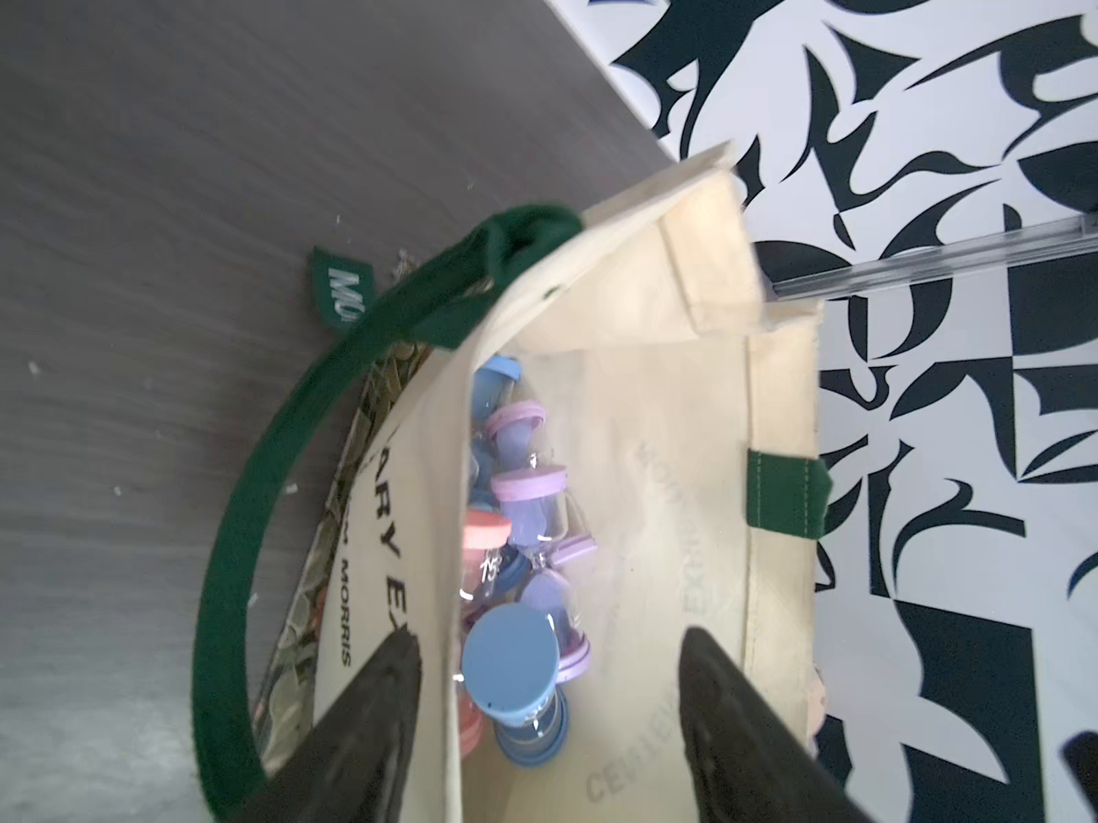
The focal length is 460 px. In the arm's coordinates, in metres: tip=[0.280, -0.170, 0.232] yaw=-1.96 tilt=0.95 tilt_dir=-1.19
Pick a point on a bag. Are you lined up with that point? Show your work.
Bag: pixel (666, 367)
Going straight down, the gripper lands at: (243, 540)
Gap right in the image: about 0.160 m
Gap up in the image: about 0.088 m
Image right, in the arm's axes = (cos(yaw), sin(yaw)) = (cos(-1.96), sin(-1.96)) = (-0.379, -0.925)
Image up, in the arm's axes = (-sin(yaw), cos(yaw)) = (0.925, -0.379)
Move = gap right * image right + gap up * image up = 0.160 * (-0.379, -0.925) + 0.088 * (0.925, -0.379) = (0.021, -0.181) m
New position = tip + move = (0.280, -0.170) + (0.021, -0.181) = (0.301, -0.351) m
Distance to move = sqrt(0.021^2 + (-0.181)^2) = 0.182 m
Lined up (within 0.02 m)? 0.182 >= 0.02, so no
